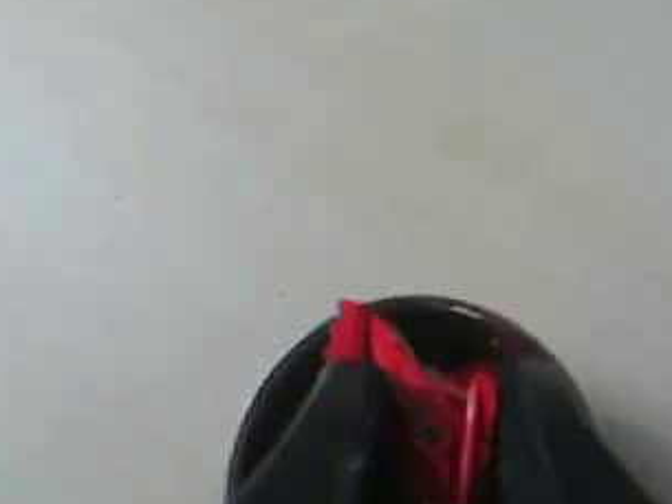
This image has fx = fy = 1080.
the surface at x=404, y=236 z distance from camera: 11 inches
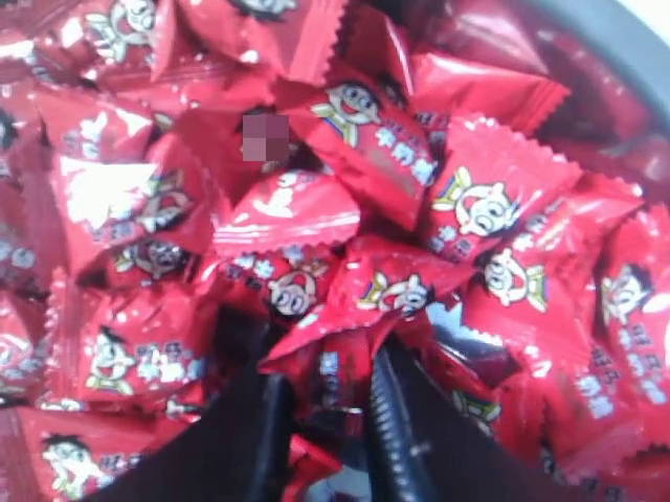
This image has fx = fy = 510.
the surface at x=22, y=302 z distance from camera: 4 inches
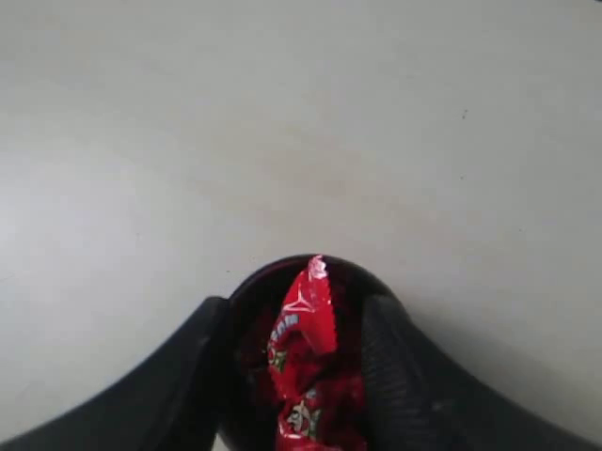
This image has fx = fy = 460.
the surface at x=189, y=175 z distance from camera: 10 inches
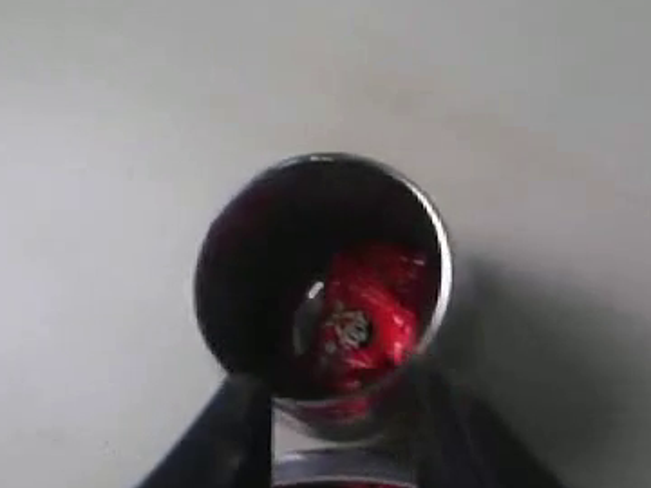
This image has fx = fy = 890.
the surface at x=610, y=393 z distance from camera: 11 inches
